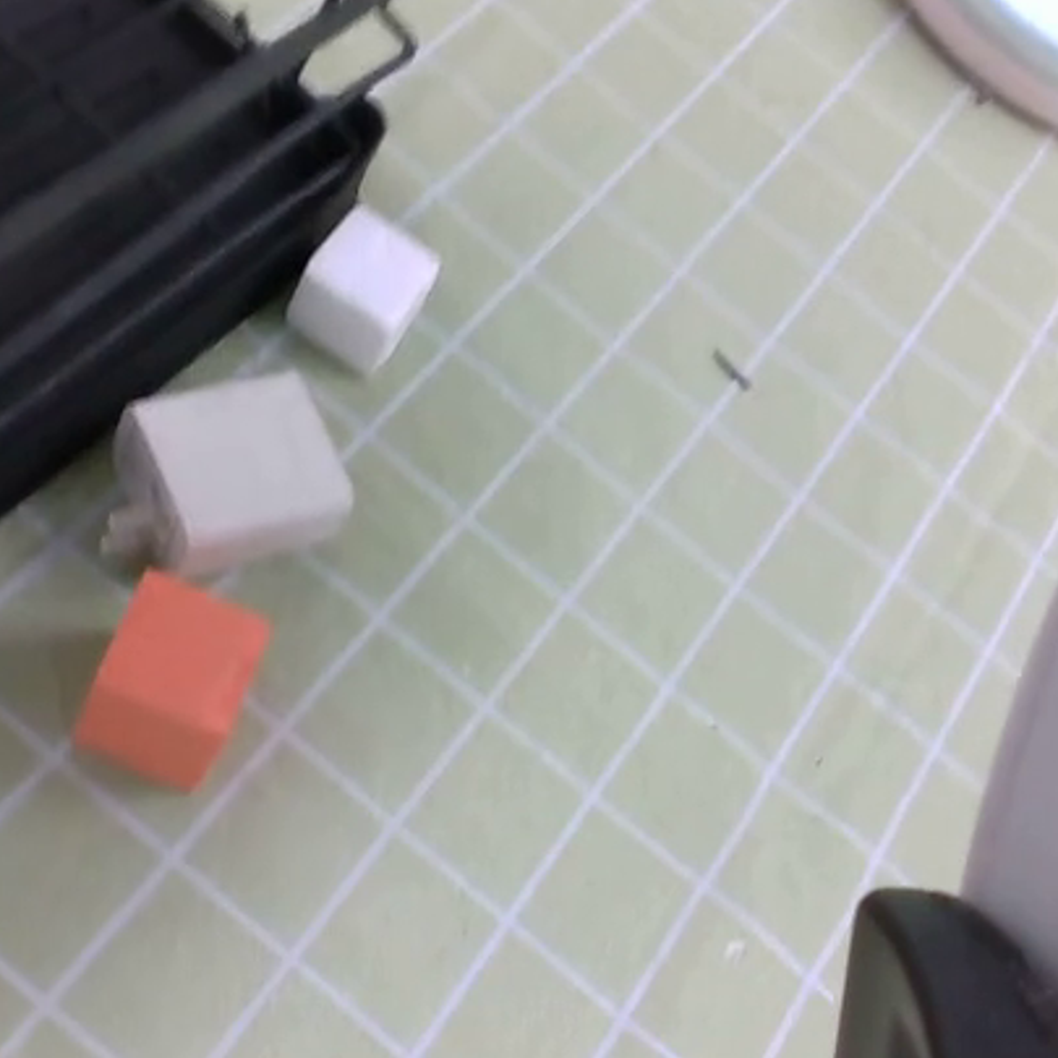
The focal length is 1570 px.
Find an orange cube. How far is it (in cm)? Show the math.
Location: (173, 680)
Edges: (133, 769), (213, 593)
Apparent span = sqrt((213 - 133)**2 + (769 - 593)**2) = 193 px
Physical span ~ 5.1 cm
Depth = focal length * physical span / apparent span = 1570 * 5.1 / 193 = 41.5 cm
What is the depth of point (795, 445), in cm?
55.1
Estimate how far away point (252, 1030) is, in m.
0.40
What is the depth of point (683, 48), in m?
0.63
